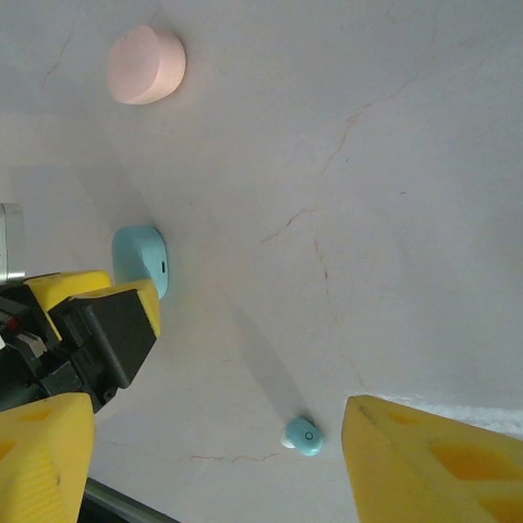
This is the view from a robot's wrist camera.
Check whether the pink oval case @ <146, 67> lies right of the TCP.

No

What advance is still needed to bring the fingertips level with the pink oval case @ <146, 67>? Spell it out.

Two hundred eight millimetres

